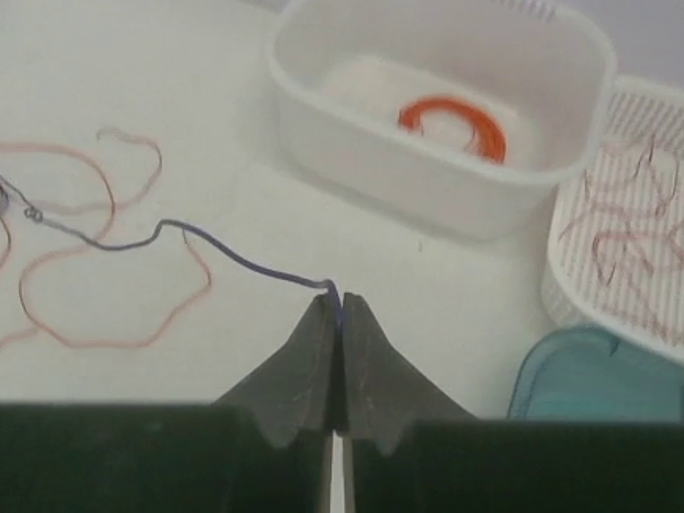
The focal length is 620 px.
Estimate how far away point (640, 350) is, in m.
0.547
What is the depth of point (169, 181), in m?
0.681
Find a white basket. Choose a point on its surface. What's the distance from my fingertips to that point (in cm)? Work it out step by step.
Where the fingertips would meet: pixel (334, 305), depth: about 14.9 cm
White basket: pixel (389, 27), depth: about 77.5 cm
Ahead = object depth - fingertip depth = 77.5 - 14.9 = 62.6 cm
Right of the fingertips: about 6.4 cm
Down from the fingertips: about -27.7 cm
Straight-line distance = sqrt(ahead^2 + right^2 + down^2) = sqrt(62.6^2 + 6.4^2 + (-27.7)^2) = 68.8 cm
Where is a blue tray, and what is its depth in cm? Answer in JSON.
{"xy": [581, 375], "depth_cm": 59.3}
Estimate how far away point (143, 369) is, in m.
0.561
